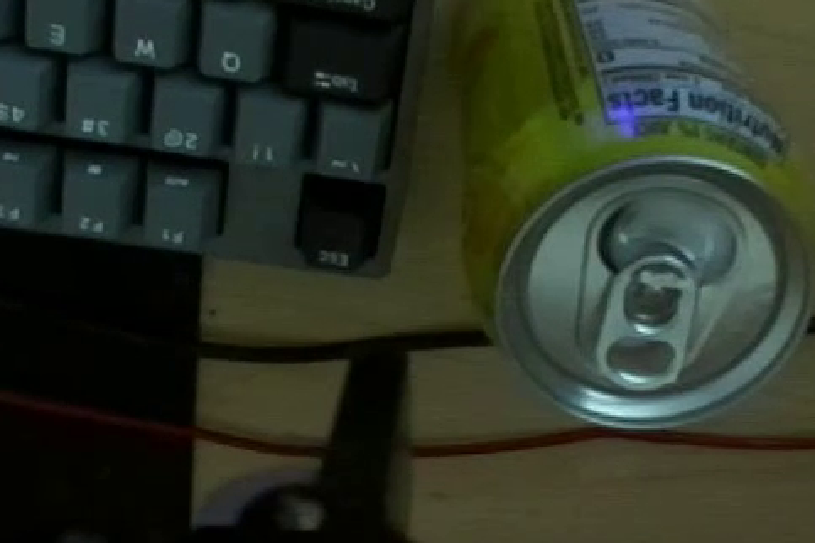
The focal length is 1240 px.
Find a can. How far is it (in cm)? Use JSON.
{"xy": [642, 238], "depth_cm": 21.5}
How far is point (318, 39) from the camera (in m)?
0.288
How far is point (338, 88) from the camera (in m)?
0.292
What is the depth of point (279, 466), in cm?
38.1
